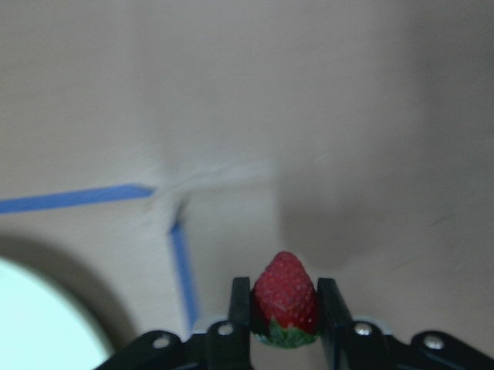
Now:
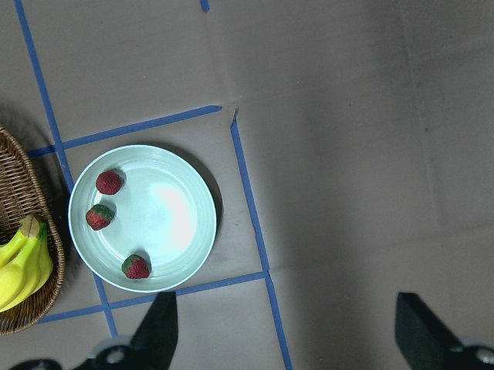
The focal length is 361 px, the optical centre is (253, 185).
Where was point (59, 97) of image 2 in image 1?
out of view
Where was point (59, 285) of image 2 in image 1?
out of view
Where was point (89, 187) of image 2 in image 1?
out of view
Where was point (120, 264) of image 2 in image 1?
out of view
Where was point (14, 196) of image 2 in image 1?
out of view
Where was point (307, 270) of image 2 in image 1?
out of view
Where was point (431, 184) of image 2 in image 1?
out of view
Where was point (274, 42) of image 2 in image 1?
[243, 114]
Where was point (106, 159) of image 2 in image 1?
out of view
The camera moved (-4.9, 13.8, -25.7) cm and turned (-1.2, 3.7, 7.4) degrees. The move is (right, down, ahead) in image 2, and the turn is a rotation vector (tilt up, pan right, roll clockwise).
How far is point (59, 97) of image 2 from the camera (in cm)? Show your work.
In image 1: out of view, so can't triangulate
Estimated depth: about 46.8 cm
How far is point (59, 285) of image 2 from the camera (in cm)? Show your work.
In image 1: out of view, so can't triangulate
Estimated depth: about 45.7 cm
